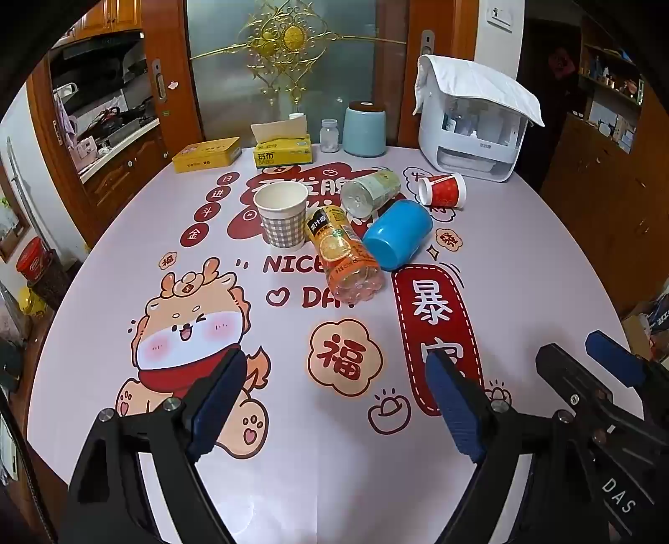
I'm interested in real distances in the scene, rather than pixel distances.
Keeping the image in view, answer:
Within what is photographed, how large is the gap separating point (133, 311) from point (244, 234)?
0.727 feet

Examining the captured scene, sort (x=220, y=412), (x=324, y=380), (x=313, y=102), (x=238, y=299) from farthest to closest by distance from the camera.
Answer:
(x=313, y=102)
(x=238, y=299)
(x=324, y=380)
(x=220, y=412)

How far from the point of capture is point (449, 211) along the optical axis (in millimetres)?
451

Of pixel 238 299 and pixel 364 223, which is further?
pixel 364 223

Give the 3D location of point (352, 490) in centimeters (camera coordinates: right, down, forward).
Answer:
(1.8, 19.1, 18.2)

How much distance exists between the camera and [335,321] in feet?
0.98

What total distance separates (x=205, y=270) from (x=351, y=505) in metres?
0.35

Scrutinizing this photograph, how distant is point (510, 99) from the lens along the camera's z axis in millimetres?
353

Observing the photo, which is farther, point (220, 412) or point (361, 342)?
point (361, 342)

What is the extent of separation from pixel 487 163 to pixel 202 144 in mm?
785

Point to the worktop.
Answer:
(104, 292)

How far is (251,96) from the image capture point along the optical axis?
57.3cm

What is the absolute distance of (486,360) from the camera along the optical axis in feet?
0.86

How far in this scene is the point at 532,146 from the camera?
1.47 meters

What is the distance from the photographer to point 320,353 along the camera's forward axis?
0.27 m

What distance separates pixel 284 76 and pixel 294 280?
60.2 centimetres

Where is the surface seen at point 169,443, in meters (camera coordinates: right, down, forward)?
(-0.048, 0.046, 0.053)

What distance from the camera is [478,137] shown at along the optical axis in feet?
1.61
